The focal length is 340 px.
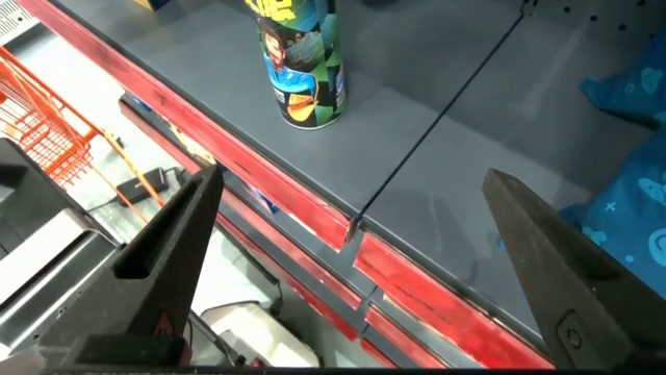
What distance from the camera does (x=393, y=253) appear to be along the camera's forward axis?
0.267m

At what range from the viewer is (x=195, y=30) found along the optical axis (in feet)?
1.347

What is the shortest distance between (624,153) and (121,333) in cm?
36.6

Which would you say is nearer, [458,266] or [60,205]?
[458,266]

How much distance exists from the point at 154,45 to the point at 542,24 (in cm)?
43.4

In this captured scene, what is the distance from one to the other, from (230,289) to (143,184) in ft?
1.947

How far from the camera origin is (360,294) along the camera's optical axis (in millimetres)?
670

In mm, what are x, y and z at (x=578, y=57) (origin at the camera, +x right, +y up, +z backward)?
(245, 125, -344)

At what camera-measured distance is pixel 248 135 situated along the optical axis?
33.3cm

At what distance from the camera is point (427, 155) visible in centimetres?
30.4

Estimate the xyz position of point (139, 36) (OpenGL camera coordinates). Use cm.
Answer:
(-23.3, 17.7, -41.6)

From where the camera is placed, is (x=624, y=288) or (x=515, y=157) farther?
(x=515, y=157)

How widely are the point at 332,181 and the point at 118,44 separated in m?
0.328

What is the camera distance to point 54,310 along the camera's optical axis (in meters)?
0.392

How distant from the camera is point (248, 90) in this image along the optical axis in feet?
1.178

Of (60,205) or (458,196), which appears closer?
(458,196)

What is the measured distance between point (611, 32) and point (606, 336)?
0.378 meters

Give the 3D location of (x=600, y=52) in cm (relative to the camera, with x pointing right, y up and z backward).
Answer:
(26.5, 12.9, -34.1)

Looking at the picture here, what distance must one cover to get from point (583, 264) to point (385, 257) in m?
0.196

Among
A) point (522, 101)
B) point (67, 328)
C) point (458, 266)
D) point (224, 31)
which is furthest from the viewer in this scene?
point (224, 31)

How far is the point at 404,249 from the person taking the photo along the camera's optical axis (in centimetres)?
26.8

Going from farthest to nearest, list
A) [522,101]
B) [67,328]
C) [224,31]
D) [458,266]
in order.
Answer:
1. [224,31]
2. [522,101]
3. [458,266]
4. [67,328]

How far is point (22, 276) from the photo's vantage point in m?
0.384
